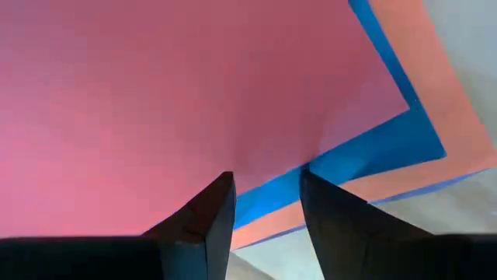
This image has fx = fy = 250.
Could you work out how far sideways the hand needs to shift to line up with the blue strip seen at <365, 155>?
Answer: right 0.035 m
